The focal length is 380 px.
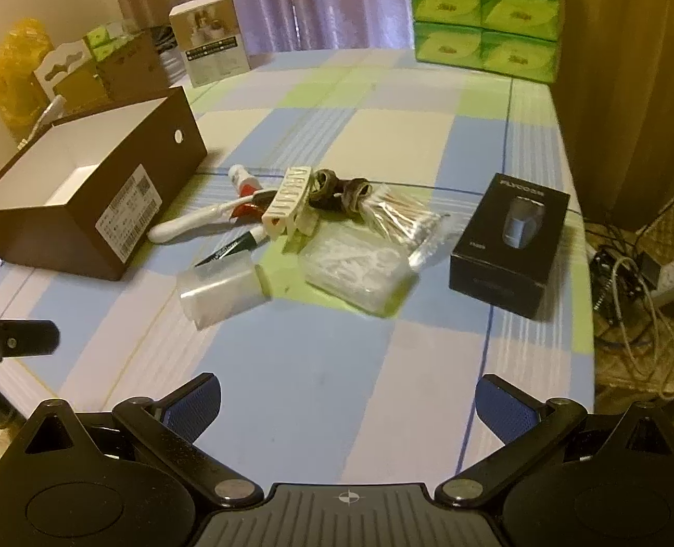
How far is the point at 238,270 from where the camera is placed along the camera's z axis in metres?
0.347

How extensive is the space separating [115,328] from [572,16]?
875 millimetres

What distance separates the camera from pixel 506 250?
0.969 ft

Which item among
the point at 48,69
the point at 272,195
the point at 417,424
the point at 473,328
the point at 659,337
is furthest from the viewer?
the point at 48,69

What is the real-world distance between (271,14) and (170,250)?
4.089 feet

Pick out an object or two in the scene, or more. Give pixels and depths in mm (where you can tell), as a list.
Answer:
- clear plastic case (225,290)
- white toothbrush (192,226): 416 mm
- black product box (510,243): 299 mm
- floss-pick bag (355,268): 333 mm
- open brown box (63,235): 349 mm
- cream hair clip (289,199): 374 mm

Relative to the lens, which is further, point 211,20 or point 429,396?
point 211,20

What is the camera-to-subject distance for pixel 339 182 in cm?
40.8

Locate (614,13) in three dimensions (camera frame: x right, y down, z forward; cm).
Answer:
(50.8, -48.8, 46.1)

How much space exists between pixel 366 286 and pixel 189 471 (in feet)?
0.870

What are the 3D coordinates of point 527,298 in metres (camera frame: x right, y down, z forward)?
(0.153, 0.019, 0.287)

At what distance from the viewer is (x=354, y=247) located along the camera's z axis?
1.131ft

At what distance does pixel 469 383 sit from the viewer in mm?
274

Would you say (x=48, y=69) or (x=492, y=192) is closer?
(x=492, y=192)

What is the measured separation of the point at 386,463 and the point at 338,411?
5.3 cm

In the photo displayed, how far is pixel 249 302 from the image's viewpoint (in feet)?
1.145

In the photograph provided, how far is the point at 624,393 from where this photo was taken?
55.0 centimetres

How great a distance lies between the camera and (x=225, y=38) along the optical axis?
66.8 cm
